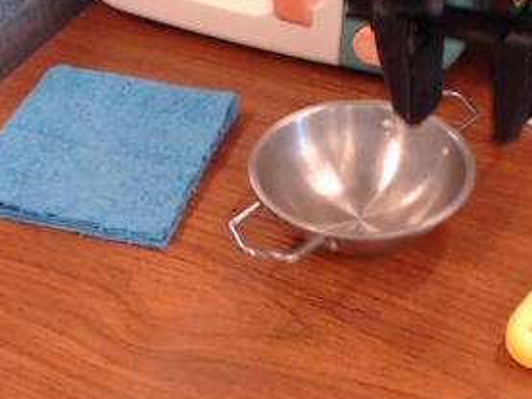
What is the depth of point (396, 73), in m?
0.45
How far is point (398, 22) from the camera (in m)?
0.44
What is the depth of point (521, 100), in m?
0.43
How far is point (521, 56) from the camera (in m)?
0.42
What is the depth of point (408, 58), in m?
0.45
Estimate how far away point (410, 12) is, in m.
0.44
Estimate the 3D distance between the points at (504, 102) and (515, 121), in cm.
0.9
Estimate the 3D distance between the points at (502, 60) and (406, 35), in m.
0.04
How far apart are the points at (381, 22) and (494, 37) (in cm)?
4.4
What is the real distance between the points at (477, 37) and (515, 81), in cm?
2.4
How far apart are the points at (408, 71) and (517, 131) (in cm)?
4.8
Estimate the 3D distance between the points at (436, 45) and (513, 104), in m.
0.05
